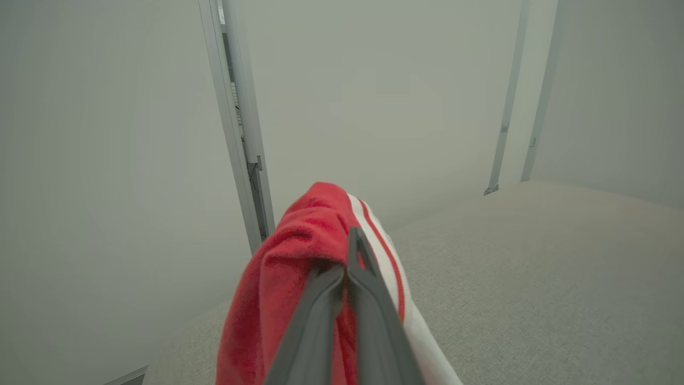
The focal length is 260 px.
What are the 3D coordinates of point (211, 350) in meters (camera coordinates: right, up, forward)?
(-0.136, -0.142, 0.272)

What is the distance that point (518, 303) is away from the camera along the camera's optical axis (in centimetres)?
27.2

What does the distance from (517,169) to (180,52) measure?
45.67 inches

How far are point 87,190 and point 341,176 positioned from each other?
538 mm

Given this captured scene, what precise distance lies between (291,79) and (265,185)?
0.24 m

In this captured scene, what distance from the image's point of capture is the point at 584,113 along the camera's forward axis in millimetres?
831

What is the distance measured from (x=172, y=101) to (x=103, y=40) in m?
0.12

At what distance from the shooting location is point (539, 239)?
1.241ft

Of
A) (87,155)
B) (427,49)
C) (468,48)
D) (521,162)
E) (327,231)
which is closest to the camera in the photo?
(327,231)

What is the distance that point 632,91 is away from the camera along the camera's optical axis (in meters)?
0.72

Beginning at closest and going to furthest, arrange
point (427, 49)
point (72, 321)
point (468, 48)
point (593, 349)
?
point (593, 349) < point (72, 321) < point (427, 49) < point (468, 48)

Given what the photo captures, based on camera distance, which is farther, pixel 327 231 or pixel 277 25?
pixel 277 25

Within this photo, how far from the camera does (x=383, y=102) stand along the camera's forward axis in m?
0.72

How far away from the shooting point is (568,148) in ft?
2.89

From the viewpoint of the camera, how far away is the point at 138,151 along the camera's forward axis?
0.46 metres

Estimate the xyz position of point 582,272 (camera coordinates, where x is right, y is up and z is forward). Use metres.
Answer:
(0.293, -0.070, 0.311)

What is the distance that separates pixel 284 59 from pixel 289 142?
17.2 cm

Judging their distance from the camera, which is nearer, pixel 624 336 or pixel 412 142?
pixel 624 336

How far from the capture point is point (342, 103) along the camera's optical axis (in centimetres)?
65.6

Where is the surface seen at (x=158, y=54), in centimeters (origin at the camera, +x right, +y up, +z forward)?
(-30.9, 27.0, 42.9)

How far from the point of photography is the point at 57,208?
0.42 metres

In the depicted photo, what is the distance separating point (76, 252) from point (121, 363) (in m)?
0.30
